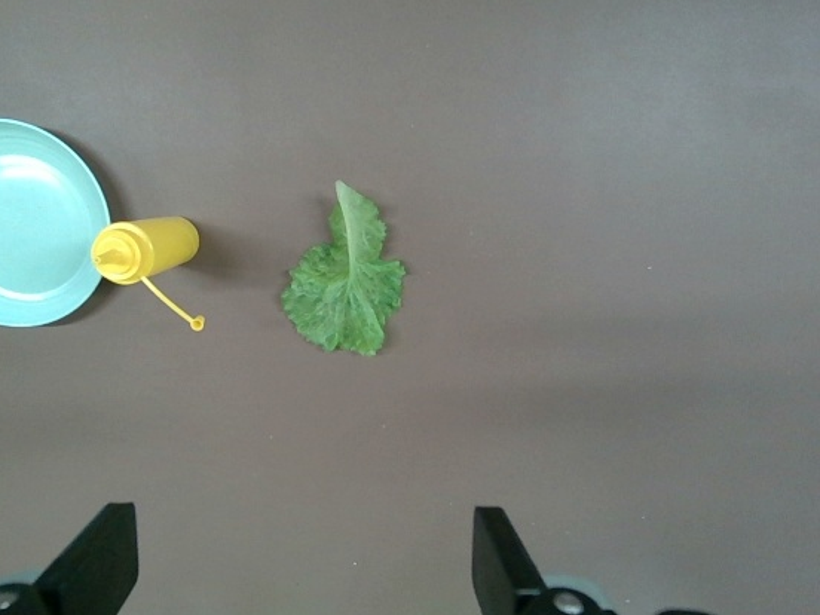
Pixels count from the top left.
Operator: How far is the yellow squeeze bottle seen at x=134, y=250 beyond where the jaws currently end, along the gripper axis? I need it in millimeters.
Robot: 278 millimeters ahead.
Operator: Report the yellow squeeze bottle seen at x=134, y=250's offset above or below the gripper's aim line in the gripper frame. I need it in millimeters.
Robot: Move the gripper 74 millimeters up.
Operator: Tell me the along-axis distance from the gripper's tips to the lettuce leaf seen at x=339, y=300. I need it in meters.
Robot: That'd be 0.413 meters.
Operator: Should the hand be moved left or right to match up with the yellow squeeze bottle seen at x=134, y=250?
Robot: I'm going with left.
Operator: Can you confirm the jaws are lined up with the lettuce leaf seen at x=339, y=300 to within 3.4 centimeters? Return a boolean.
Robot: True
